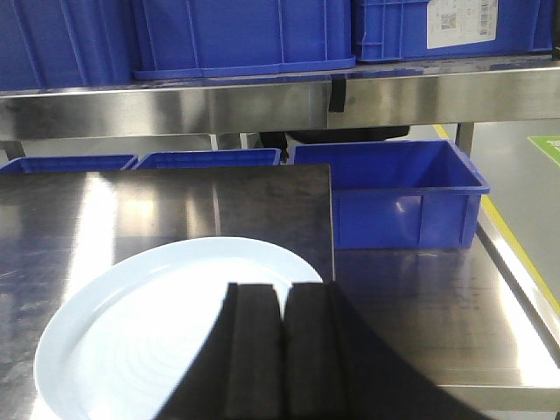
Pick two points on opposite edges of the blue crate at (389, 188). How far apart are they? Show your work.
Actual span ~ 29.1 cm
Opposite edges: (389, 141), (391, 248)
Span in pixels = sqrt((391 - 389)**2 + (248 - 141)**2) = 107 px
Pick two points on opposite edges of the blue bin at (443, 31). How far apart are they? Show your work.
Actual span ~ 28.6 cm
Opposite edges: (355, 31), (551, 31)
Span in pixels = 551 - 355 = 196 px
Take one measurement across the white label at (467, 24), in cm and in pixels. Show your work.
Actual span ~ 10.1 cm
Opposite edges: (427, 24), (496, 24)
Span in pixels = 496 - 427 = 69 px
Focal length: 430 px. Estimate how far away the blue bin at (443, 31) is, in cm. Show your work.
Distance from the camera = focal length * actual span / span in pixels = 430 * 28.6 / 196 = 62.7 cm
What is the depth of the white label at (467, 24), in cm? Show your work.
Distance from the camera = focal length * actual span / span in pixels = 430 * 10.1 / 69 = 62.9 cm
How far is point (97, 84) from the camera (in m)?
0.619
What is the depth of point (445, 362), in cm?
80.8
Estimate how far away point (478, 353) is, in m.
0.816
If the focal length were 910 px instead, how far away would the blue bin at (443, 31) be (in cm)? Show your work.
Distance from the camera = focal length * actual span / span in pixels = 910 * 28.6 / 196 = 132.8 cm
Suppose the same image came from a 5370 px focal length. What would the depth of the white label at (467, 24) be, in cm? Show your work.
Distance from the camera = focal length * actual span / span in pixels = 5370 * 10.1 / 69 = 786.0 cm
